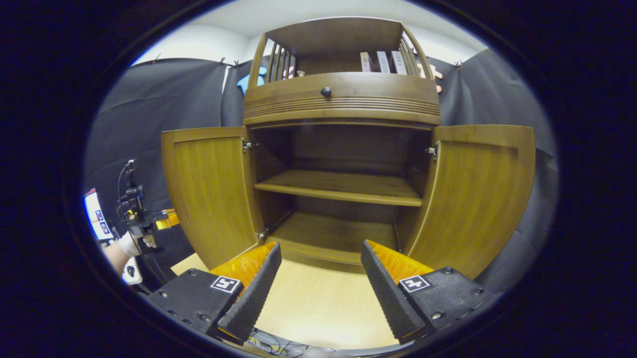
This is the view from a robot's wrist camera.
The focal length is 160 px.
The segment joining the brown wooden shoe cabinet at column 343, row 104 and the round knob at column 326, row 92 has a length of 0.056 meters.
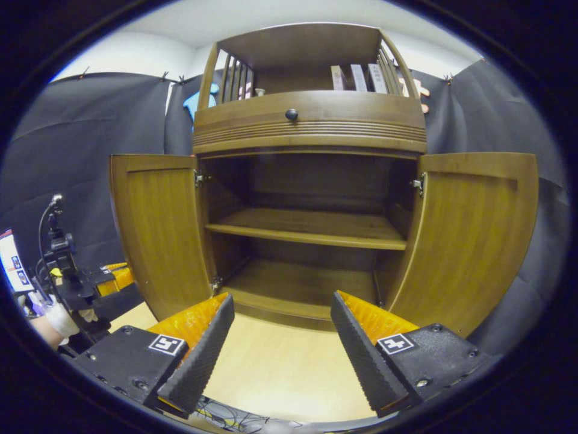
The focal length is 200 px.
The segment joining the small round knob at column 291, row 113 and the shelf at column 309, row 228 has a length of 0.322 meters.
